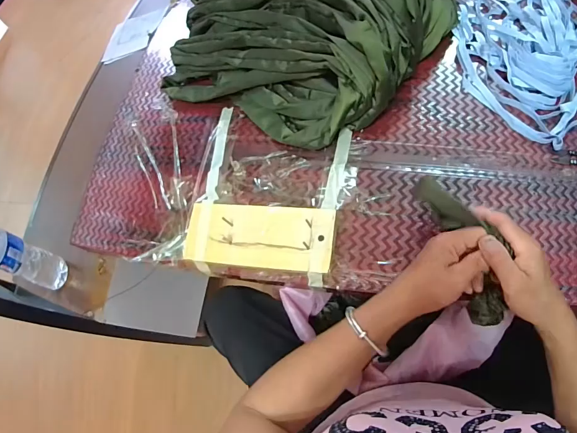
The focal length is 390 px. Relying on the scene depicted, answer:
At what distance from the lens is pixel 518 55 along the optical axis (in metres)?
0.475

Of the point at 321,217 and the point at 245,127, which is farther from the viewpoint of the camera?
the point at 245,127

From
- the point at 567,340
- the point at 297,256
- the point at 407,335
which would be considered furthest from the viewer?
the point at 407,335

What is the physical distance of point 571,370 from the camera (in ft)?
0.945

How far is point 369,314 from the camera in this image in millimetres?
362

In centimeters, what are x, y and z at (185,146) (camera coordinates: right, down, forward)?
(-16.7, -11.1, 59.9)

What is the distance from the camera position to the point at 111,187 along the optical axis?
61.5cm

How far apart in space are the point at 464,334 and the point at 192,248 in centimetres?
40.0

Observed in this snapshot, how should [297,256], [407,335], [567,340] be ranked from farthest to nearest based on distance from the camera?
[407,335] → [297,256] → [567,340]

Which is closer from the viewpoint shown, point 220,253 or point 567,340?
point 567,340

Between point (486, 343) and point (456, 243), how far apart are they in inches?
9.55

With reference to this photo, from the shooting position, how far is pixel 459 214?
1.310 ft

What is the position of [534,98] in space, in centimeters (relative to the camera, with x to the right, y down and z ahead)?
(35.8, -17.3, 45.9)

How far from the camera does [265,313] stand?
1.912 feet

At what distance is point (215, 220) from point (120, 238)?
0.185m

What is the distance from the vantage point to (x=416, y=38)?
0.475 m

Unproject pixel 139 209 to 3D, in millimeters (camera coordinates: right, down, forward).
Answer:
(-238, -11, 581)

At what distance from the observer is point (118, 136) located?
65.0 centimetres

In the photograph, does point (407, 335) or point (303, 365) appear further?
point (407, 335)

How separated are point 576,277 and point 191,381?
100.5 centimetres

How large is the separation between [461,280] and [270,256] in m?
0.237

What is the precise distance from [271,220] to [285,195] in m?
0.047

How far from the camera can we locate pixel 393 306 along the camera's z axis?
0.353 m
